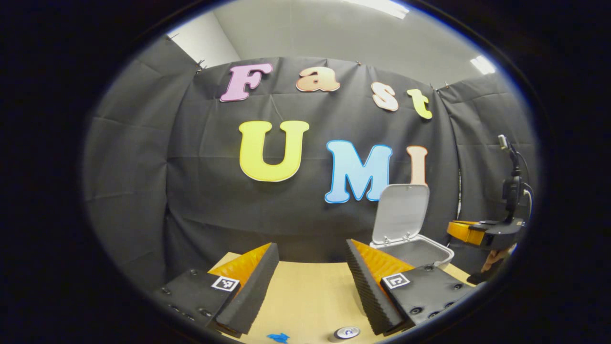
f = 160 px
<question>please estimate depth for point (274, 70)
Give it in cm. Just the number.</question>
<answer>70.5</answer>
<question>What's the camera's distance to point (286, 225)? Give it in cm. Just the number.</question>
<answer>71.0</answer>
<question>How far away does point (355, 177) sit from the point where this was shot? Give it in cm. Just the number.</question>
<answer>73.7</answer>
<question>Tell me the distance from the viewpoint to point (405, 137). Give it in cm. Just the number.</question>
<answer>77.3</answer>
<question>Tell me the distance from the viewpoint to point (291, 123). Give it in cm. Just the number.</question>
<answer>71.4</answer>
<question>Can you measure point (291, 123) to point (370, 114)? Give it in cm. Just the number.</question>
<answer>45.3</answer>
